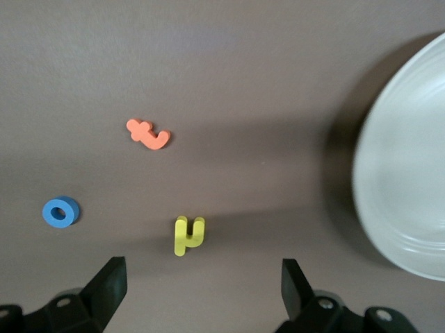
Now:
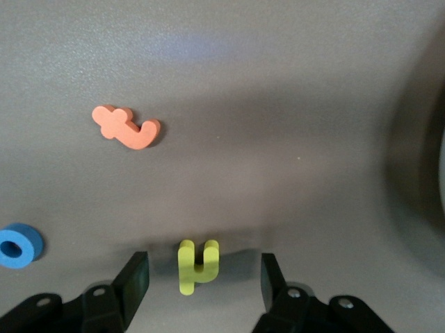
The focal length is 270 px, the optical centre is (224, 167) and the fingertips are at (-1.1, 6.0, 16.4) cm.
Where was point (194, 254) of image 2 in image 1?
[186, 226]
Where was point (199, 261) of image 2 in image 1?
[190, 232]
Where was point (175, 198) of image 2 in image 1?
[176, 185]
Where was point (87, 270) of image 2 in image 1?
[108, 234]
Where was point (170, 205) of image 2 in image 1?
[173, 190]
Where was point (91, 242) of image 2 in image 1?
[114, 213]
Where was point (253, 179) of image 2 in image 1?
[231, 175]
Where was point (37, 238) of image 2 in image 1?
[76, 207]
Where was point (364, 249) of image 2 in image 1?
[307, 231]
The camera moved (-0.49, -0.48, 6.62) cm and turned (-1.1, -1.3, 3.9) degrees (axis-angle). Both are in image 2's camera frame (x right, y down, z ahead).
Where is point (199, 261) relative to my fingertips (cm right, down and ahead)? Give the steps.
Match in image 1: (190, 232)
Lens distortion: small
Without the rotation = (190, 232) rotated by (1.1, 1.3, -3.9) degrees = (201, 228)
Parallax in y = 228 - 261 = -33 px
Pixels from centre = 228 - 167 = 61 px
Depth = (focal length * move down - pixels from centre * move ahead) / parallax = (270 * (-0.48) - 61 * 6.62) / (-33) = (-129.6 - 403.82) / (-33) = -533.42 / (-33) = 16.2 cm
Right of the camera = (x - centre x) * depth / focal length = (199 - 224) * 16.2 / 270 = -1.5 cm
Down from the camera = (y - centre y) * depth / focal length = (261 - 167) * 16.2 / 270 = 5.6 cm
Offset = (right, down, depth) - fingertips = (-1.5, 5.6, 16.2) - (-1.1, 6.0, 16.4) = (-0.4, -0.4, -0.2) cm
If I closed now, would that point be between the fingertips? yes
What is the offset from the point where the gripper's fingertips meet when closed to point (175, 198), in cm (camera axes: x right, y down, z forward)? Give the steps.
Match in image 1: (176, 185)
Lens distortion: small
Without the rotation = (176, 185) rotated by (1.1, 1.3, -3.9) degrees = (183, 183)
Parallax in y = 183 - 198 = -15 px
Pixels from centre = 183 - 167 = 16 px
Depth = (focal length * move down - pixels from centre * move ahead) / parallax = (270 * (-0.48) - 16 * 6.62) / (-15) = (-129.6 - 105.92) / (-15) = -235.52 / (-15) = 15.7 cm
Right of the camera = (x - centre x) * depth / focal length = (175 - 224) * 15.7 / 270 = -2.8 cm
Down from the camera = (y - centre y) * depth / focal length = (198 - 167) * 15.7 / 270 = 1.8 cm
Offset = (right, down, depth) - fingertips = (-2.8, 1.8, 15.7) - (-1.1, 6.0, 16.4) = (-1.7, -4.2, -0.7) cm
If I closed now, would that point be between the fingertips? no
